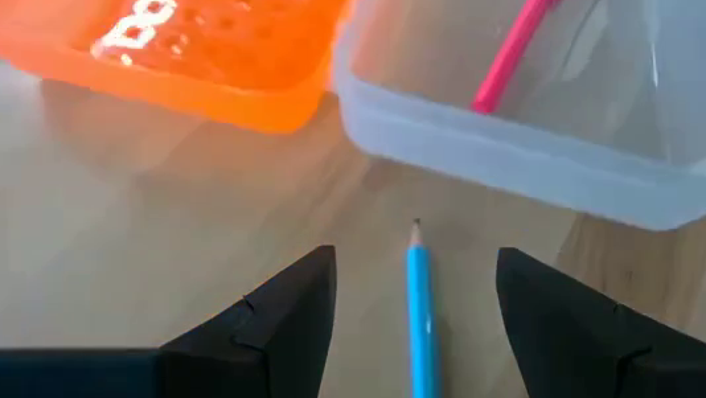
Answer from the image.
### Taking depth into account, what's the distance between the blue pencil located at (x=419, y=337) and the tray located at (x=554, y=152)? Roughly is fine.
Estimated: 7 centimeters.

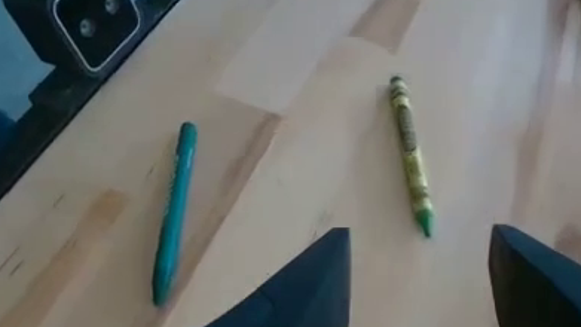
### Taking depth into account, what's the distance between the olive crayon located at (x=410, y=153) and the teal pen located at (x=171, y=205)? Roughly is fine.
Estimated: 11 centimeters.

